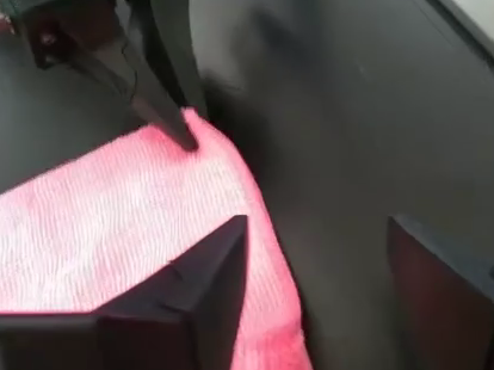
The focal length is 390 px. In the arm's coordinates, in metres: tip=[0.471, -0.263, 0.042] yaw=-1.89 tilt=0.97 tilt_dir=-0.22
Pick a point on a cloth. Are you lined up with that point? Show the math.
Cloth: at (51, 248)
Where the gripper would land if lowered straight down: (328, 274)
Gap right in the image ~ -0.117 m
Gap up in the image ~ 0.018 m
Image right, in the arm's axes = (cos(yaw), sin(yaw)) = (cos(-1.89), sin(-1.89)) = (-0.314, -0.949)
Image up, in the arm's axes = (-sin(yaw), cos(yaw)) = (0.949, -0.314)
Move = gap right * image right + gap up * image up = -0.117 * (-0.314, -0.949) + 0.018 * (0.949, -0.314) = (0.054, 0.105) m
Target = tip + move = (0.471, -0.263) + (0.054, 0.105) = (0.525, -0.158) m
Length of the move = sqrt(0.054**2 + 0.105**2) = 0.118 m
Lined up (within 0.02 m)? 0.118 >= 0.02, so no
